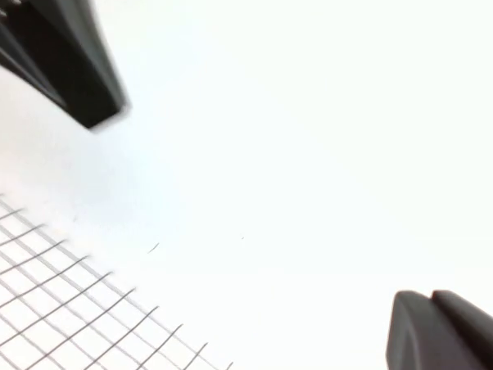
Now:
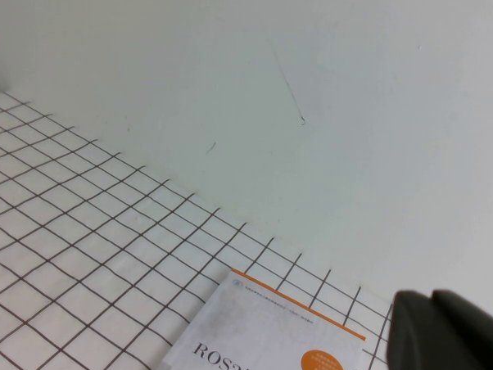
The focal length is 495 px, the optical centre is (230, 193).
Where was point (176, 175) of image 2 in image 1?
[114, 271]
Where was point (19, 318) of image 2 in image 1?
out of view
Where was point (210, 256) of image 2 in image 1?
[137, 364]
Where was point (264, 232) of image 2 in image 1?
[196, 337]
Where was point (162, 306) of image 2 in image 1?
out of view
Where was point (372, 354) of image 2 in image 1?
out of view
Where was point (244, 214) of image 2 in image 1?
[178, 317]
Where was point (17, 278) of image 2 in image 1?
out of view
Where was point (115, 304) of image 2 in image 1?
out of view
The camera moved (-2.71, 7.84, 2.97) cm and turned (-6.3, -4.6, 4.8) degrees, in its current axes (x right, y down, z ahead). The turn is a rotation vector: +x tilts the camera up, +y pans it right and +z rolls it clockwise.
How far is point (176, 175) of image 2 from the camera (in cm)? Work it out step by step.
In image 1: (114, 271)
Lens distortion: small
Corrected for the turn = (114, 271) rotated by (6.3, 4.6, -4.8) degrees = (161, 223)
Disparity in y = 223 − 175 = 48 px
Pixels from centre = 223 − 193 = 30 px
Depth = (focal length × move down − pixels from centre × move ahead) ÷ disparity = (495 × 7.84 − 30 × 2.97) ÷ 48 = (3880.8 − 89.1) ÷ 48 = 3791.7 ÷ 48 = 79.0 cm
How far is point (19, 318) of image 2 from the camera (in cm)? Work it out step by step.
In image 1: out of view, so can't triangulate
Estimated depth ≈ 52.2 cm
